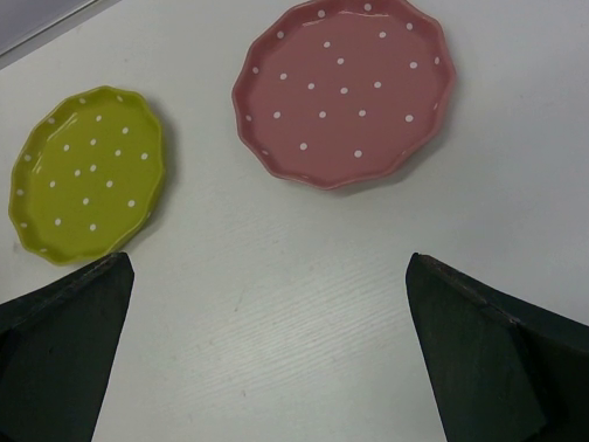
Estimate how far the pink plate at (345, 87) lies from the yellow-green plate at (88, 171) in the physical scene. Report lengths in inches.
11.0in.
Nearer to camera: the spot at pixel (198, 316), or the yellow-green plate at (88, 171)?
The spot at pixel (198, 316).
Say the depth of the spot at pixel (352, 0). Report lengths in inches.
16.7in.
